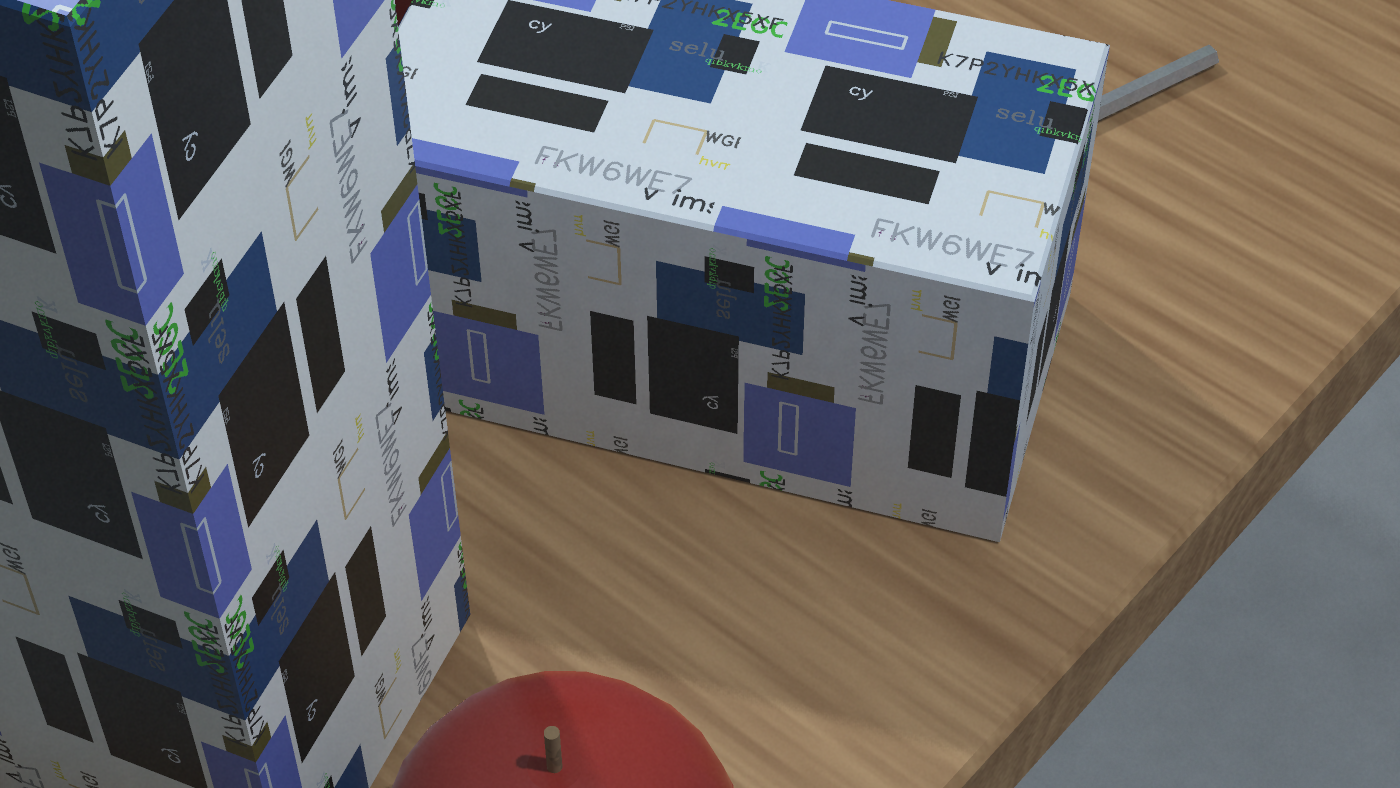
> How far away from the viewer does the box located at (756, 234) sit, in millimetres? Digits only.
477
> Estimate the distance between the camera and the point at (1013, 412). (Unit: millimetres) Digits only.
492
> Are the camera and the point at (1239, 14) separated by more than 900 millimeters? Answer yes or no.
no
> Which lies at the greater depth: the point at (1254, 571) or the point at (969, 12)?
point at (1254, 571)
